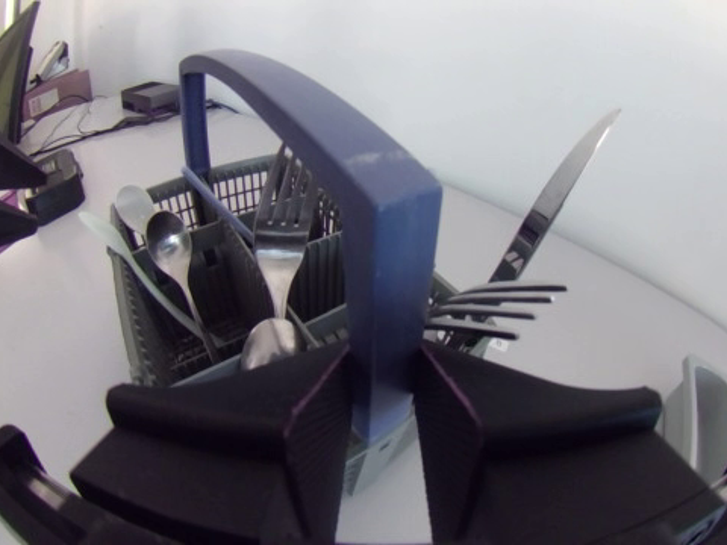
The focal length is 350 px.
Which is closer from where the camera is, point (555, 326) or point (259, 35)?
point (555, 326)

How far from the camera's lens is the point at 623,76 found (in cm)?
30.4

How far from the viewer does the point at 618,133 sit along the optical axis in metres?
0.349

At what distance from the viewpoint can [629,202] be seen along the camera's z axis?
0.385 meters

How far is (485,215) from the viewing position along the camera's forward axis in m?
0.475

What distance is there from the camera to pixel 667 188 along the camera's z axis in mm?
337

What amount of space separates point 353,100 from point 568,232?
0.429 m

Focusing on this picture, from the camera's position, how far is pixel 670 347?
0.996 feet

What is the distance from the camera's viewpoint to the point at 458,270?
0.374m

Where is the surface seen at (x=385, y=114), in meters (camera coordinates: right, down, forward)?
(0.034, -0.268, 0.542)

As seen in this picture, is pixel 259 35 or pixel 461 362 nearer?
pixel 461 362

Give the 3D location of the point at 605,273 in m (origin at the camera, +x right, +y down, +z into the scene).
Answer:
(0.344, 0.005, 0.406)

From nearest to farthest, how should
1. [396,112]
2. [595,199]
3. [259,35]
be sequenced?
[595,199]
[396,112]
[259,35]

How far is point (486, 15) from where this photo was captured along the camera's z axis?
365mm

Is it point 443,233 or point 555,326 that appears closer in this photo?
point 555,326

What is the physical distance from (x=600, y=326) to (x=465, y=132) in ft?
1.124

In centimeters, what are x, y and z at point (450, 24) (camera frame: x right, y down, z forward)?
(12.2, -36.5, 40.0)

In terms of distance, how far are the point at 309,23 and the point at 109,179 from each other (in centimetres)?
45.2

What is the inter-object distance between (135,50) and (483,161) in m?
1.278

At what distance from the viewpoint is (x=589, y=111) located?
35.9 cm

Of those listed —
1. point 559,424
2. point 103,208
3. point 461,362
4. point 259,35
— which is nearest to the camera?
point 559,424

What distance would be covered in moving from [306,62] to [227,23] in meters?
0.285

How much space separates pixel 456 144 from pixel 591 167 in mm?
214
